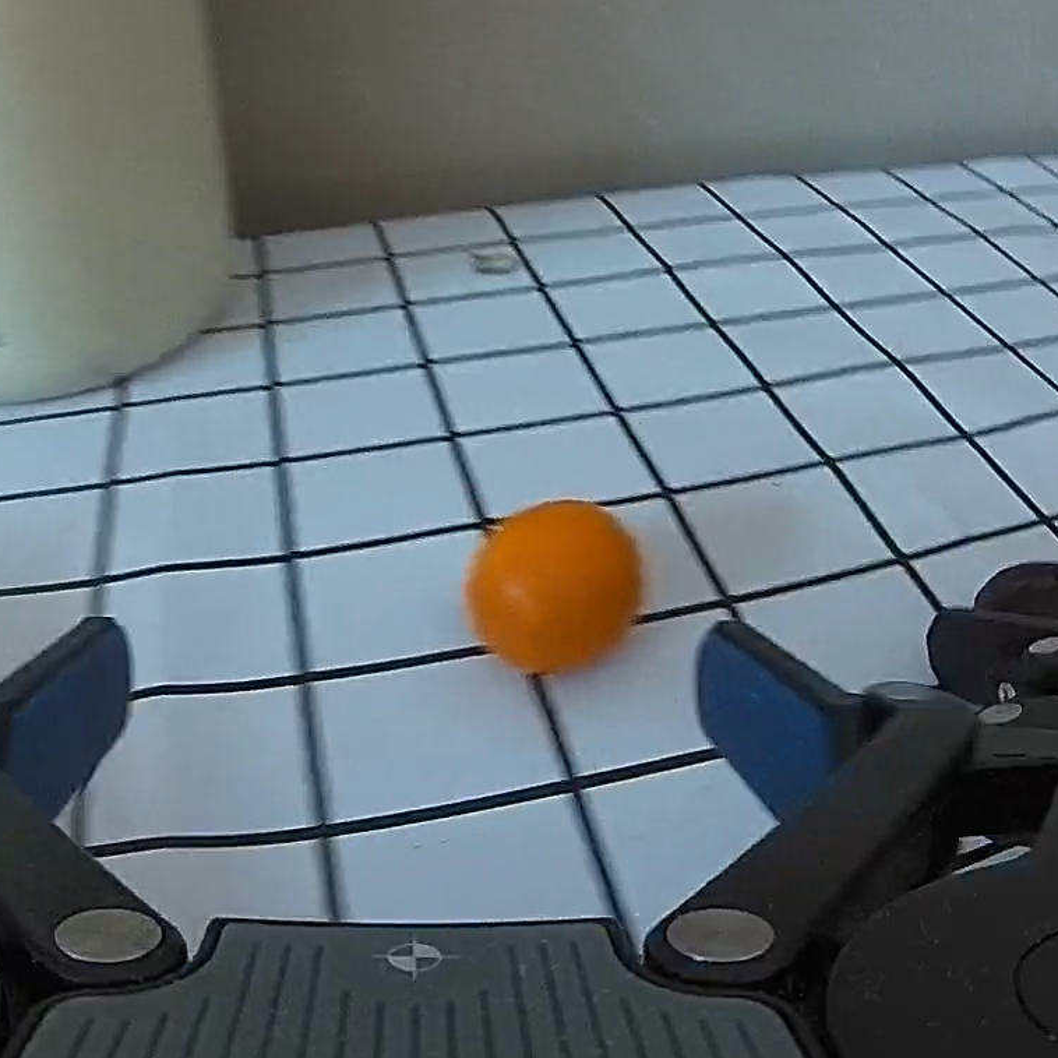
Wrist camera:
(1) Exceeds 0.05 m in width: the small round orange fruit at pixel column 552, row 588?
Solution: No.
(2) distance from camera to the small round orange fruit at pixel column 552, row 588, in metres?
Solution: 0.198
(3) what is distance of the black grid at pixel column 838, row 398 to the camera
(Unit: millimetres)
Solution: 293
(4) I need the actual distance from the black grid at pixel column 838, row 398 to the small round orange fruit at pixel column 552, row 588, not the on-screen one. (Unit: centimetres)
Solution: 14.2
